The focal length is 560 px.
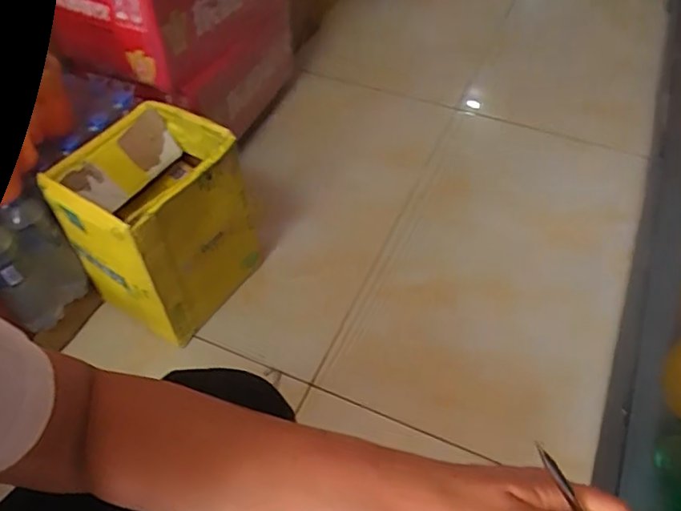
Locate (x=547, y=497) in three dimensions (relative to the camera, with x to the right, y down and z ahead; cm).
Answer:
(10.7, 12.6, 29.0)

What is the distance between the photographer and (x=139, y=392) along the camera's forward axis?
360mm

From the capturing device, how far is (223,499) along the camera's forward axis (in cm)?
33.5

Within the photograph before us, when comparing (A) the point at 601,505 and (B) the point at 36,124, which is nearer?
(A) the point at 601,505

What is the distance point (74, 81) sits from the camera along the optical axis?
0.93 metres

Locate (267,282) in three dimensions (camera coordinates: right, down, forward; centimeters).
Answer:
(-13.9, 5.1, 105.7)

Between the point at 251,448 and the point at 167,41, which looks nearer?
the point at 251,448

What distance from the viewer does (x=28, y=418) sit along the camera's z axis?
0.30 metres

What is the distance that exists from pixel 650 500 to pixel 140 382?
60.0cm

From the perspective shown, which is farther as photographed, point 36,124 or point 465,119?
point 465,119

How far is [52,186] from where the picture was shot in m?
0.78

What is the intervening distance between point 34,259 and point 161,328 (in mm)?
218

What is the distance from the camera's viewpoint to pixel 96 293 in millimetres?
1006

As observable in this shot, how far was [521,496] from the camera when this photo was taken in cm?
28.4

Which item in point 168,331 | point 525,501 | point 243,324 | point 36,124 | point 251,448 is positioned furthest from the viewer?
point 243,324

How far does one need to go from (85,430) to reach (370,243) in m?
0.83

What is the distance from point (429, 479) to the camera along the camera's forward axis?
0.29 meters

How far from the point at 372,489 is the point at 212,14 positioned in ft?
3.14

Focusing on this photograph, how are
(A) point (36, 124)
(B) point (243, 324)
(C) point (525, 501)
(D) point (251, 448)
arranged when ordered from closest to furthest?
(C) point (525, 501)
(D) point (251, 448)
(A) point (36, 124)
(B) point (243, 324)

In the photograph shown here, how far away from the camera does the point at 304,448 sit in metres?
0.31

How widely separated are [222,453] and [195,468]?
0.76 inches

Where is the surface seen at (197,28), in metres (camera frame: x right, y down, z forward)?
(-0.263, -0.418, 1.028)

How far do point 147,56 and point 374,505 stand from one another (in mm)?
874
